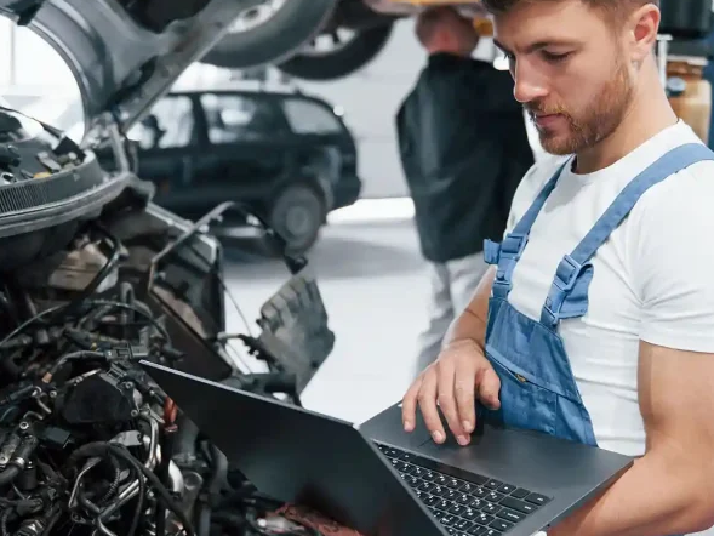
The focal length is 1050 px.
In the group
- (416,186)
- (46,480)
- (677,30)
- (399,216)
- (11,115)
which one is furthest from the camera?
(399,216)

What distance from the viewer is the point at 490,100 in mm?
3918

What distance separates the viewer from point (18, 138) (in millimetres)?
2386

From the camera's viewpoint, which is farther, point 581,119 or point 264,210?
point 264,210

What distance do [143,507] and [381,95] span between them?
905cm

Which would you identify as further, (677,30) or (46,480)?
(677,30)

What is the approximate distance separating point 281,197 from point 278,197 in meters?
0.03

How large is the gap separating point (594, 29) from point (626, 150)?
187mm

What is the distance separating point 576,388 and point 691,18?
2039 millimetres

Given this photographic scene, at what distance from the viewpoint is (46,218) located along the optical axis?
2.17m

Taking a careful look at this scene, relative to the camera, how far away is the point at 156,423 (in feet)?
6.57

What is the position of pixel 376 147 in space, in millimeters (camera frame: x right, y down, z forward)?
(196, -1221, 10661)

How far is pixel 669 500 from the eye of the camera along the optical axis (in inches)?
48.2

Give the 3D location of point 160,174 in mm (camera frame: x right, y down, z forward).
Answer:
(-1280, -612, 6849)

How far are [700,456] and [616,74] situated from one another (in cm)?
46

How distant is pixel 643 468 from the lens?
123 cm

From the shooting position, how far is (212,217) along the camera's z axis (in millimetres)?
2848

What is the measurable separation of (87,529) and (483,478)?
2.83 feet

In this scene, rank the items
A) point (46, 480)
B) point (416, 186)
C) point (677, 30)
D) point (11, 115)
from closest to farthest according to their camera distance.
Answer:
point (46, 480), point (11, 115), point (677, 30), point (416, 186)

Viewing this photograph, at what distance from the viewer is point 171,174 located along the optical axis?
6.89 meters

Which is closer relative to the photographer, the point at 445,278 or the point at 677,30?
the point at 677,30

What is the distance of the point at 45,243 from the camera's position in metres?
2.37

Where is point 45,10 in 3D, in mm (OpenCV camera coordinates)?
(-782, -646, 2642)
